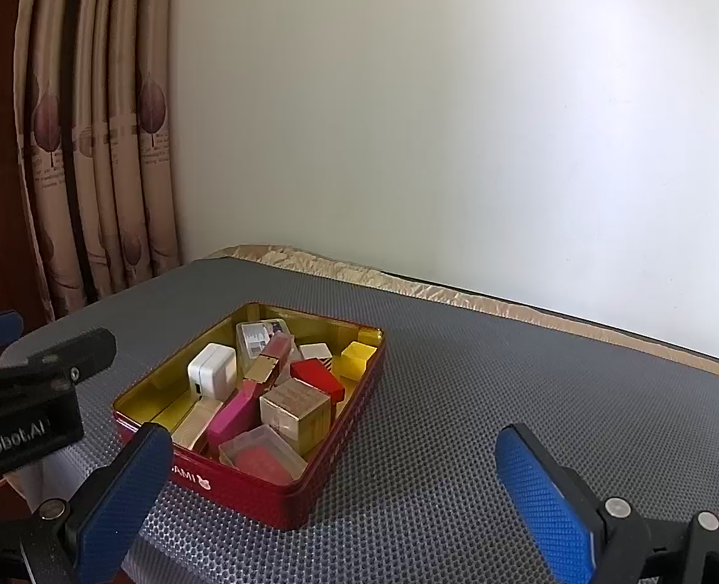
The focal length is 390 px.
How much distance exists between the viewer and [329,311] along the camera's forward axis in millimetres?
569

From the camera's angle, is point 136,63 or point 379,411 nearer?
point 379,411

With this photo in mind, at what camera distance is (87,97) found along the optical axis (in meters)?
0.662

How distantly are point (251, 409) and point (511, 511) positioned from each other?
0.745 feet

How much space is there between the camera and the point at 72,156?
2.259 ft

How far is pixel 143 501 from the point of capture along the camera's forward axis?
2.92 inches

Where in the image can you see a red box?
(316,376)

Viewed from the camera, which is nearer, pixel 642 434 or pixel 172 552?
pixel 172 552

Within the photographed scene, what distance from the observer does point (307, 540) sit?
22.5 centimetres

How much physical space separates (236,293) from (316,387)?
0.344 meters

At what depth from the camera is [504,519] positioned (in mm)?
240

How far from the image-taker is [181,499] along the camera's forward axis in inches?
9.58

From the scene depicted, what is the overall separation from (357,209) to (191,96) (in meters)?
0.542

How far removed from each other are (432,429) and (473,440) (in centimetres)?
4.0

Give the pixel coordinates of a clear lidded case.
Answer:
(265, 456)

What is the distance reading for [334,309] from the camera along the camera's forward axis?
575mm

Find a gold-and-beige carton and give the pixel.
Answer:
(296,412)

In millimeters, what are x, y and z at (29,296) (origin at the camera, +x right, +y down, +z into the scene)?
(-793, -1, 685)

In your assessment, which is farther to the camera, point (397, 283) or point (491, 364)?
point (397, 283)

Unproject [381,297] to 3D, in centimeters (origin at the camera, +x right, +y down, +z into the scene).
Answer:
(3.5, 0.9, 62.2)

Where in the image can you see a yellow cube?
[357,359]
